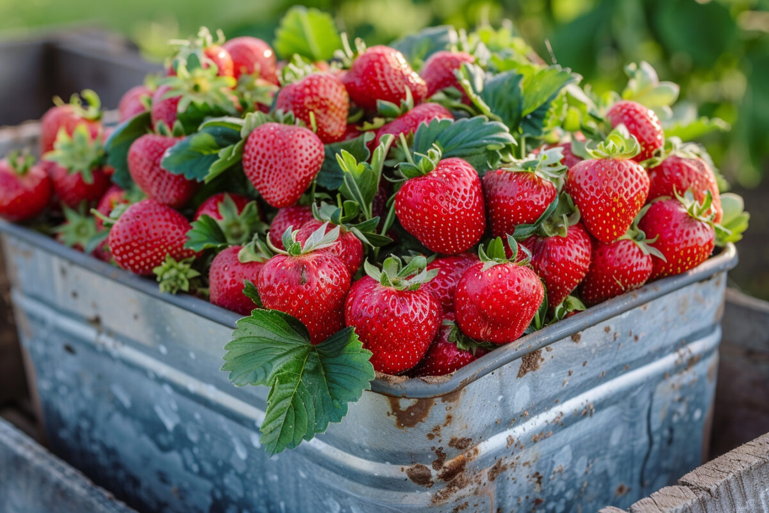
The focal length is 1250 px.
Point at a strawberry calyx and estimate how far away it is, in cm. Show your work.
Pixel: (199, 86)
Edges: (161, 79), (231, 95)
Size in pixels = √((231 − 161)² + (95 − 79)²) = 72 px
Physical size ≈ 3.4 cm
Depth = focal length × physical size / size in pixels = 1250 × 3.4 / 72 = 59.0 cm
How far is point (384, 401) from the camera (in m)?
0.475
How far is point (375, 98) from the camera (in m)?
0.581
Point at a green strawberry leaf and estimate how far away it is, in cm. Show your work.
Pixel: (297, 374)
Edges: (232, 333), (346, 407)
Size in pixels = √((346 − 232)² + (407 − 333)²) = 136 px
Physical size ≈ 5.1 cm
Depth = focal length × physical size / size in pixels = 1250 × 5.1 / 136 = 46.9 cm
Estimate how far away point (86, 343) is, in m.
0.621
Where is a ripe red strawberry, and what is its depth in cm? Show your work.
Pixel: (393, 315)
Edges: (391, 258), (396, 373)
Size in pixels = √((396 − 391)² + (373 − 258)²) = 115 px
Physical size ≈ 4.4 cm
Depth = focal length × physical size / size in pixels = 1250 × 4.4 / 115 = 47.8 cm
